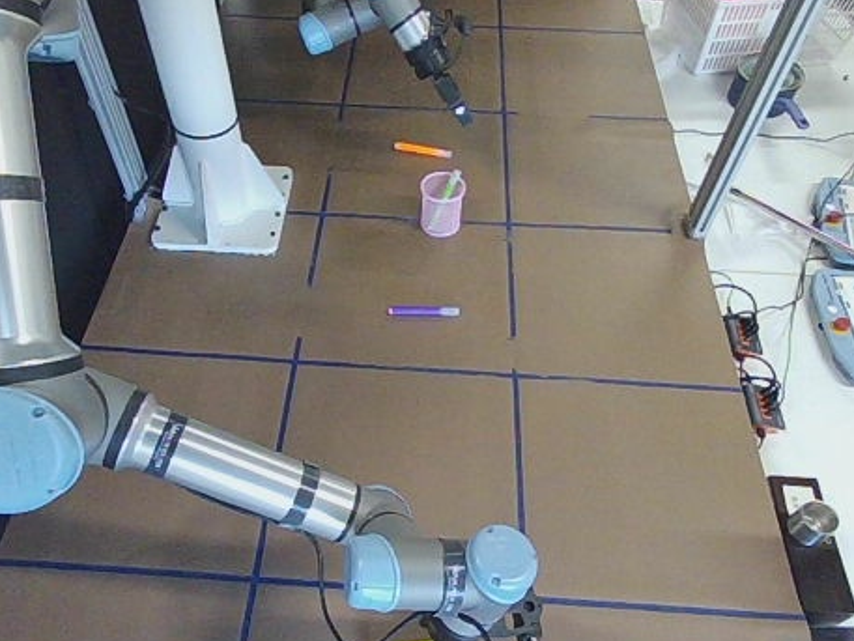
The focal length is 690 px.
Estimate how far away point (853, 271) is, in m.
1.492
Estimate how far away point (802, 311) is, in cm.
146.3
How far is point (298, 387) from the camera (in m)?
1.223
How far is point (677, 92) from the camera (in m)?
1.923
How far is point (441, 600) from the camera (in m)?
0.707
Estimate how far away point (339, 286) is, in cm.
135.7
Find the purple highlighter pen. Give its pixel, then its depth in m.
(393, 311), 1.318 m
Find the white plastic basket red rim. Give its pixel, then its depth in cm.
(722, 8), 180.4 cm
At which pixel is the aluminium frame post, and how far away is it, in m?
(782, 45), 1.100 m
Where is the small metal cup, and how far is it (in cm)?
(813, 522), 109.3 cm
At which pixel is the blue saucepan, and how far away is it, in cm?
(785, 107), 176.2 cm
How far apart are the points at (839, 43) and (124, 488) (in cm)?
225.5
